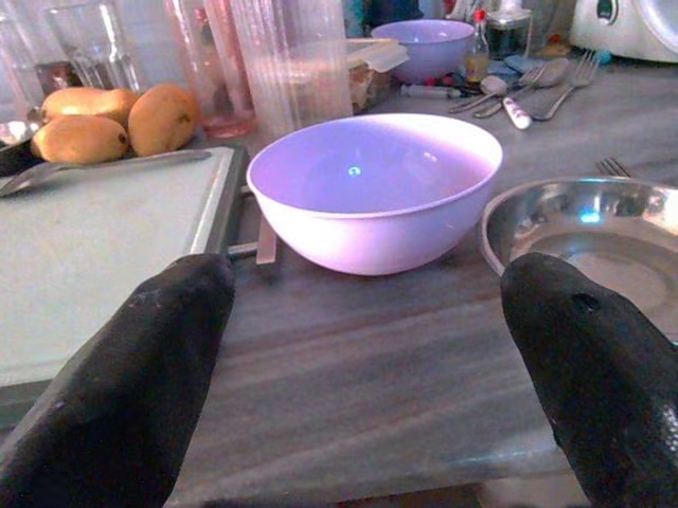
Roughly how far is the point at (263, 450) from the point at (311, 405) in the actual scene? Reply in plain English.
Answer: Roughly 1.0 inches.
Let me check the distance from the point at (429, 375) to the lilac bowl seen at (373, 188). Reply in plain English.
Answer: Roughly 5.6 inches in a straight line.
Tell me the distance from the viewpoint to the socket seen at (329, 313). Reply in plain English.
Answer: I'd need a view that shows the socket, and this one doesn't.
